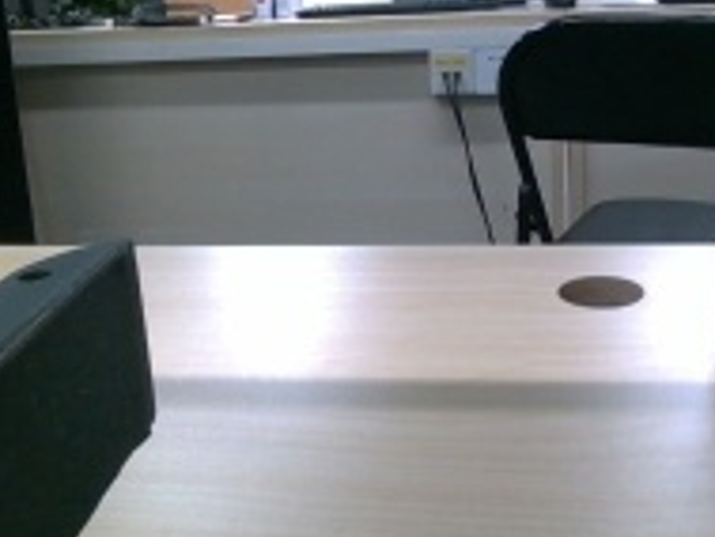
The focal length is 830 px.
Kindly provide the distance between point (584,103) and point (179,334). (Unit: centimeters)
68.7 centimeters
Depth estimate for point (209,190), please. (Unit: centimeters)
178.4 centimeters
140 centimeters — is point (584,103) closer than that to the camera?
Yes
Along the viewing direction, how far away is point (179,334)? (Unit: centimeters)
47.5 centimeters
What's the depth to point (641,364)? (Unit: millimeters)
385 millimeters
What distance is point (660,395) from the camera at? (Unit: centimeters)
35.6 centimeters
